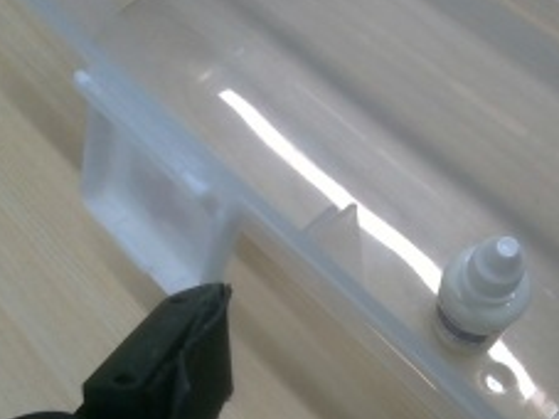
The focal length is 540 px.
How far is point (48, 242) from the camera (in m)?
0.258
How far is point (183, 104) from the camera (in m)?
0.277
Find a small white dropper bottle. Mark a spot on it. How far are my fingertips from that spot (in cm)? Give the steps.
Where the fingertips would meet: at (393, 312), depth ≈ 11.2 cm
Small white dropper bottle: at (483, 292), depth ≈ 17.0 cm
Forward = object depth − fingertip depth = 17.0 − 11.2 = 5.8 cm
Right of the fingertips ≈ 3.3 cm
Down from the fingertips ≈ -0.3 cm
Straight-line distance = √(forward² + right² + down²) = √(5.8² + 3.3² + (-0.3)²) = 6.7 cm
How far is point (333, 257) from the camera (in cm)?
24.7
